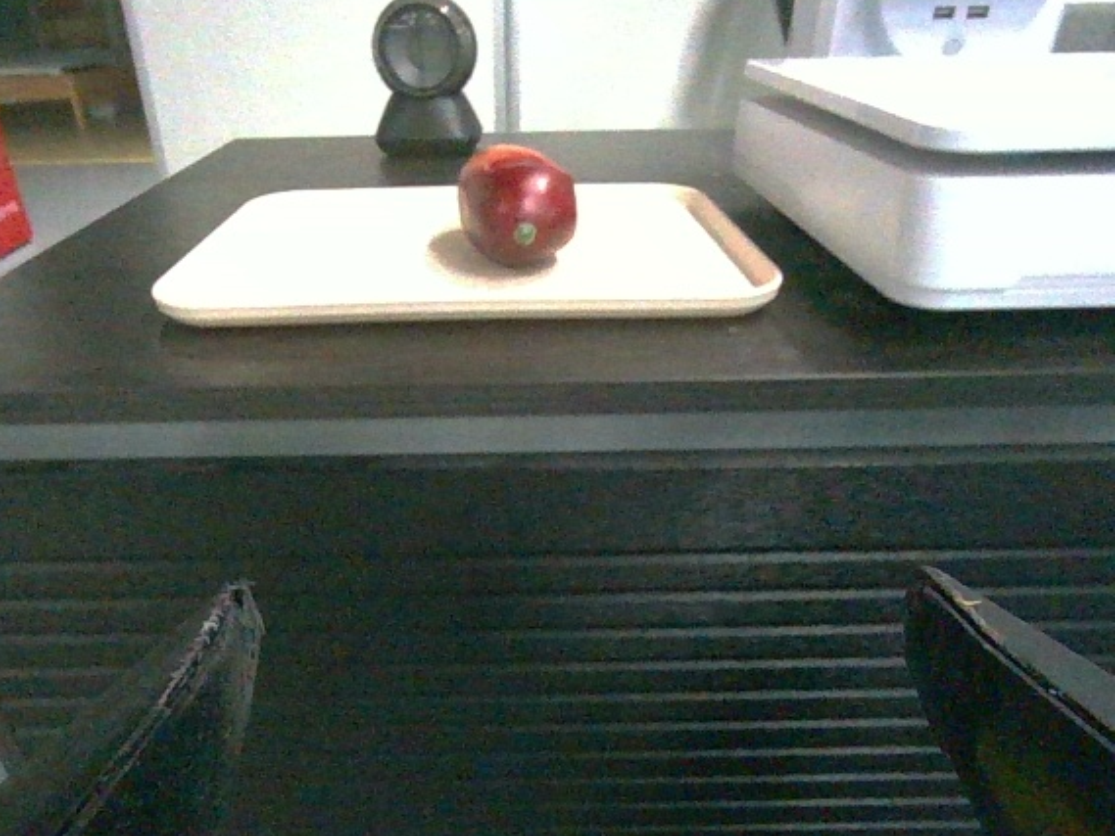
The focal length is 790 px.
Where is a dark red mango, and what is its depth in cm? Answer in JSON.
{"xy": [516, 206], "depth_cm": 39.8}
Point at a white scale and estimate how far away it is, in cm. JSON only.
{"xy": [957, 190], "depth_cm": 30.5}
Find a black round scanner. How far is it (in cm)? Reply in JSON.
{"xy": [430, 71], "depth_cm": 71.3}
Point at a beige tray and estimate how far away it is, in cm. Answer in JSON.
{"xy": [332, 259], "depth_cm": 45.7}
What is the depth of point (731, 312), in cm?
37.0
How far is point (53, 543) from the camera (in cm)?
35.1
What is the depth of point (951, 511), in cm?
33.5
